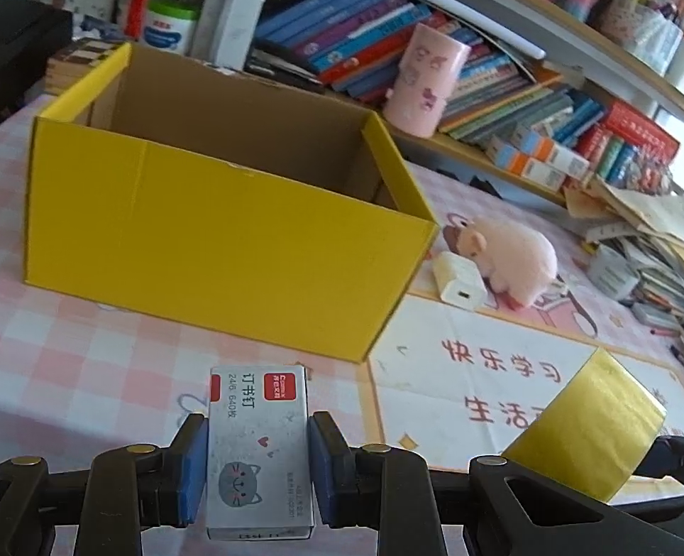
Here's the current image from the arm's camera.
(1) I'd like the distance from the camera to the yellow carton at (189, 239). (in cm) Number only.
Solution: 29.0
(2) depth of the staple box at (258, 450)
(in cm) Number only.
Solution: 12.8
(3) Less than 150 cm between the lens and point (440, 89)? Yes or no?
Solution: yes
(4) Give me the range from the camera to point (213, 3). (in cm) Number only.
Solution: 69.8
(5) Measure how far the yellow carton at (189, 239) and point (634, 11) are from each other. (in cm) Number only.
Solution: 82.6
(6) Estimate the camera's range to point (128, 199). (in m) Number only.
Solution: 0.271
